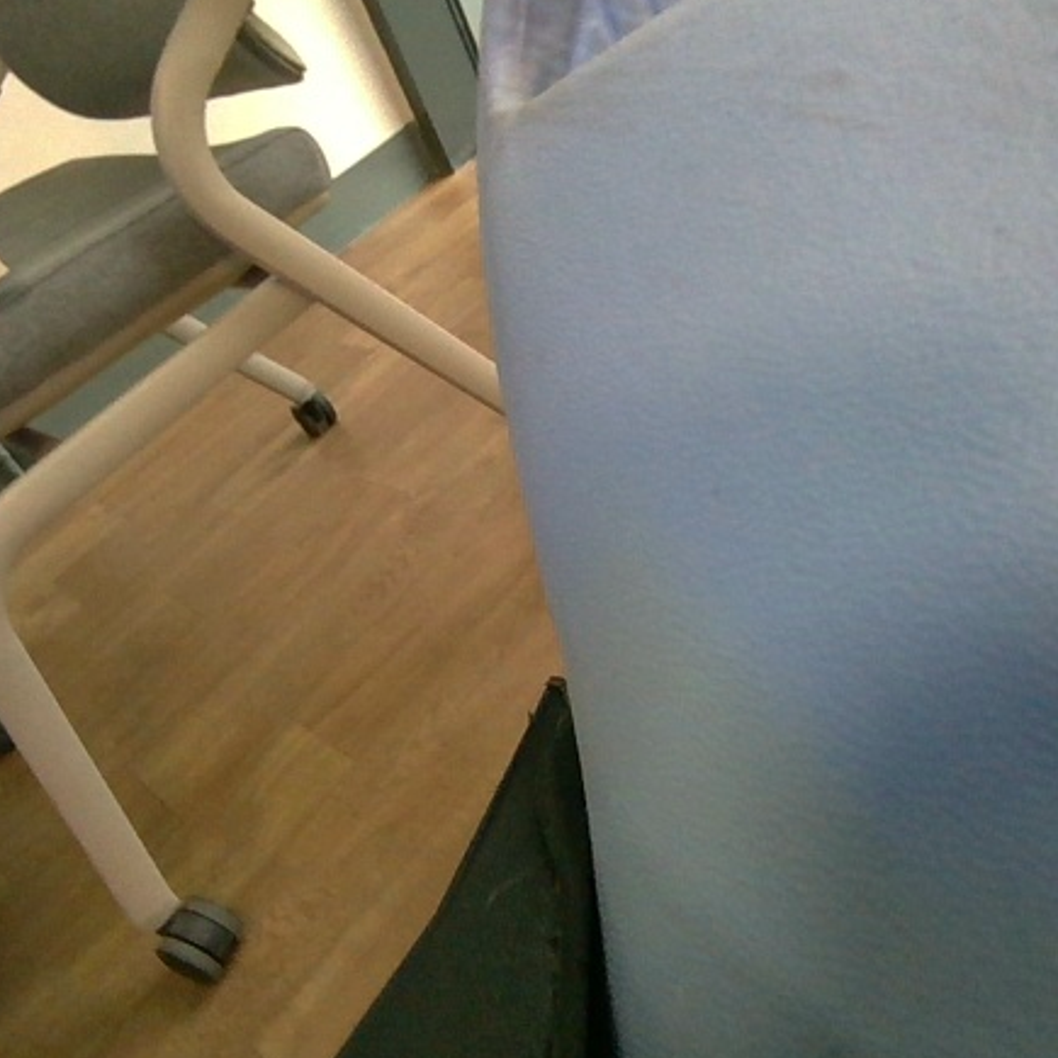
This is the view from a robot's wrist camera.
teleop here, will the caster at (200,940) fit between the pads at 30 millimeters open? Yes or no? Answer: No.
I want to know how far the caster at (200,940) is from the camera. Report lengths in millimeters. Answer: 703 millimeters.
